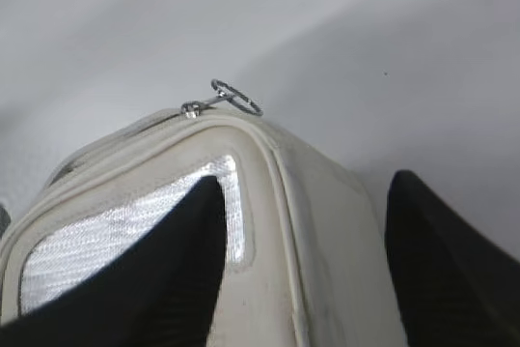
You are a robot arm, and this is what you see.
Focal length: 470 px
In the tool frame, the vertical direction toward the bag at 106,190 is down.
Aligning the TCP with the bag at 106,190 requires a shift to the left.
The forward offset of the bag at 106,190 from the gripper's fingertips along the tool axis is 6.7 cm.
